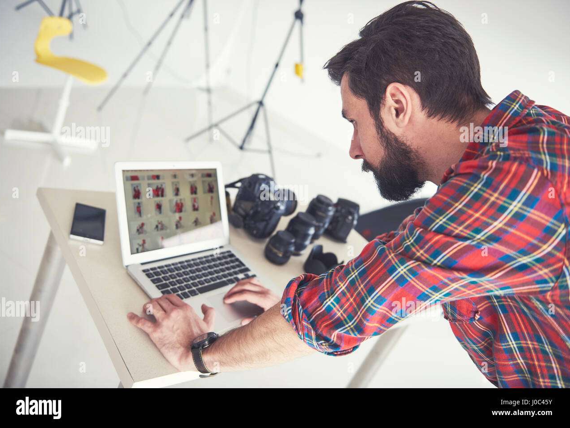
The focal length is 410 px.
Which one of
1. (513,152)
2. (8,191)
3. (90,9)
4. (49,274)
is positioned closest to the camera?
(513,152)

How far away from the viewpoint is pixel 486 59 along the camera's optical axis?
334cm

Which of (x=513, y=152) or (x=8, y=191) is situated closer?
(x=513, y=152)

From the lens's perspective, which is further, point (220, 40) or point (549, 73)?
point (220, 40)

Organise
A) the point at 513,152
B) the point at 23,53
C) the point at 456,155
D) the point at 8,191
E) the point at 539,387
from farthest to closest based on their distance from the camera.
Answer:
1. the point at 23,53
2. the point at 8,191
3. the point at 456,155
4. the point at 539,387
5. the point at 513,152

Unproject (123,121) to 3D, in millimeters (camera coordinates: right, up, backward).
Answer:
(-1346, 771, -3396)

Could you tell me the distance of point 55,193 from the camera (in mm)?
1234

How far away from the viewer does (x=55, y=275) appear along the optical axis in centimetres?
126

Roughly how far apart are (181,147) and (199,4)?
236 cm

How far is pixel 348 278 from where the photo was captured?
69 cm

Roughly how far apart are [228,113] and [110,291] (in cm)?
402

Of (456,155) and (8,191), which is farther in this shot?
(8,191)

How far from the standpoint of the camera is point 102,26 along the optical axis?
15.1 ft

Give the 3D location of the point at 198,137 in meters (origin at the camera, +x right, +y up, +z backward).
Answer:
(-0.79, 0.70, -3.71)

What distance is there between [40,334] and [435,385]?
1.76 meters

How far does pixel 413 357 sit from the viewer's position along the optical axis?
7.14ft

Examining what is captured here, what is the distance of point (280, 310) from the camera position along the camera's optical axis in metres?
0.79

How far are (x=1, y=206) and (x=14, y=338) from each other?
33.5 inches

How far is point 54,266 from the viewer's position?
1253 millimetres

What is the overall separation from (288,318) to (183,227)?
50 cm

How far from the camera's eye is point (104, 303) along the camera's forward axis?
90 centimetres

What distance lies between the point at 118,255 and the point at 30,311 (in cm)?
40

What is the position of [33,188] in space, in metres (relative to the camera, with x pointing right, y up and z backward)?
(-1.39, 0.14, -2.25)
